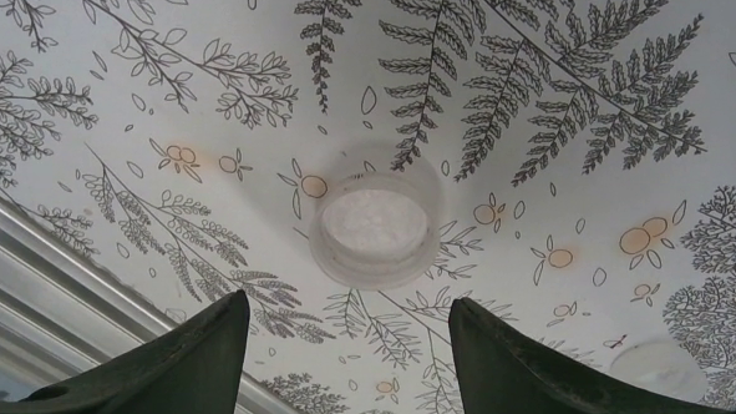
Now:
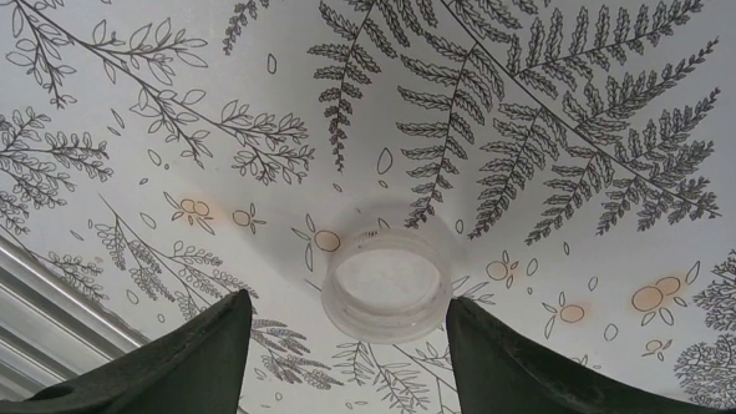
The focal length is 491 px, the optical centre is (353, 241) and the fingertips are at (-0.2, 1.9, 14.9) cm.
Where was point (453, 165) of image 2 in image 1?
[437, 103]
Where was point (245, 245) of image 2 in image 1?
[233, 192]
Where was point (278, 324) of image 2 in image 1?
[268, 276]
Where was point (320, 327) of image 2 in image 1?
[310, 276]
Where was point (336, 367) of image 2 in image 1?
[328, 319]
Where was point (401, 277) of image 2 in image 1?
[388, 223]
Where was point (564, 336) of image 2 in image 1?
[553, 282]
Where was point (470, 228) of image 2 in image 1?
[456, 170]
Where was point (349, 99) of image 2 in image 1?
[330, 35]
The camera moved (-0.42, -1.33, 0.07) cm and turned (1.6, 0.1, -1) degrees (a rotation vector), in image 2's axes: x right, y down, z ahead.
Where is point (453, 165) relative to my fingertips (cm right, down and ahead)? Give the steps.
In image 1: (437, 103)
Lens distortion: small
Without the rotation = (437, 103) rotated by (-1.6, -0.1, 1) degrees = (438, 119)
Disparity in y = 119 − 165 = -46 px
Pixels from centre = 119 − 241 = -122 px
Depth = (focal length × move down − pixels from centre × move ahead) ÷ disparity = (491 × (-1.33) − (-122) × 0.07) ÷ (-46) = (-653.03 − (-8.54)) ÷ (-46) = -644.49 ÷ (-46) = 14.0 cm
Right of the camera = (x − centre x) × depth ÷ focal length = (453 − 353) × 14.0 ÷ 491 = 2.9 cm
Down from the camera = (y − centre y) × depth ÷ focal length = (165 − 241) × 14.0 ÷ 491 = -2.2 cm
From the fingertips = (right, down, depth) − fingertips = (2.9, -2.2, 14.0) − (-0.2, 1.9, 14.9) = (3.1, -4.1, -0.9) cm
Between the fingers? no
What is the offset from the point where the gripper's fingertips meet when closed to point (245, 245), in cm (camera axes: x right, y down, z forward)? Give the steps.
In image 1: (233, 192)
Lens distortion: small
Without the rotation = (233, 192) rotated by (-1.6, -0.1, 1) degrees = (233, 204)
Disparity in y = 204 − 245 = -41 px
Pixels from centre = 204 − 241 = -37 px
Depth = (focal length × move down − pixels from centre × move ahead) ÷ disparity = (491 × (-1.33) − (-37) × 0.07) ÷ (-41) = (-653.03 − (-2.59)) ÷ (-41) = -650.44 ÷ (-41) = 15.9 cm
Right of the camera = (x − centre x) × depth ÷ focal length = (245 − 353) × 15.9 ÷ 491 = -3.5 cm
Down from the camera = (y − centre y) × depth ÷ focal length = (245 − 241) × 15.9 ÷ 491 = 0.1 cm
From the fingertips = (right, down, depth) − fingertips = (-3.5, 0.1, 15.9) − (-0.2, 1.9, 14.9) = (-3.3, -1.8, 1.0) cm
Between the fingers? no
